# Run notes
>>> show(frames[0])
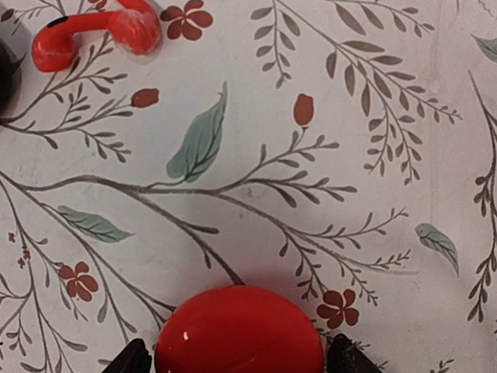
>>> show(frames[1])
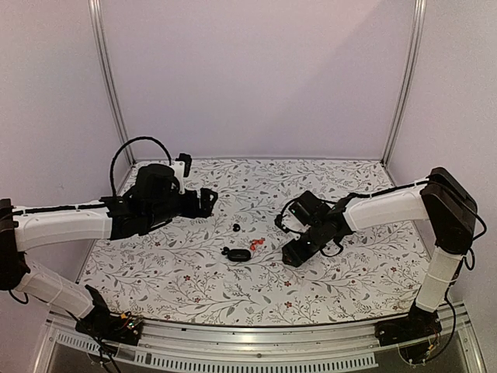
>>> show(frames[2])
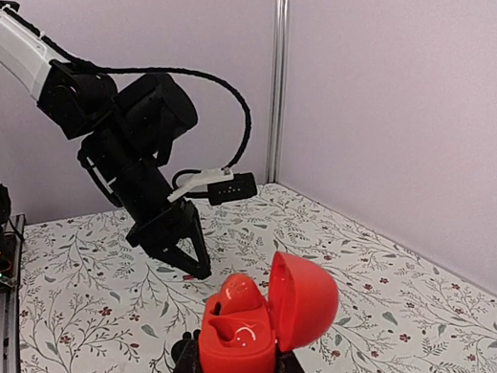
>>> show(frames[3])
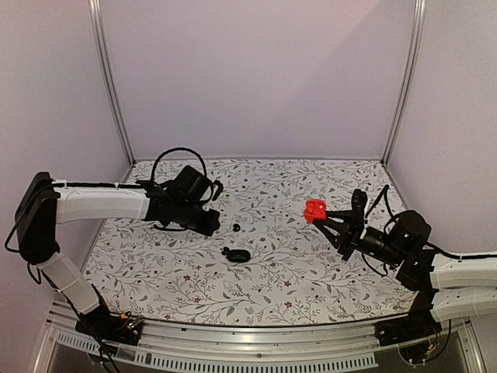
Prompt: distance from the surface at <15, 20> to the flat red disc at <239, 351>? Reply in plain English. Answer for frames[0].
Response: Looks like 5.8 inches.

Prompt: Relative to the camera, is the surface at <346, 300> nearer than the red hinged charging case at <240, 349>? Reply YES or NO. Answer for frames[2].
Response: NO

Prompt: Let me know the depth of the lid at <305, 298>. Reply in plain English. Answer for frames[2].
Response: Depth: 3.0 inches.

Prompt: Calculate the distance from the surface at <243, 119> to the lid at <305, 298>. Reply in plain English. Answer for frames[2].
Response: I'd say 34.9 inches.

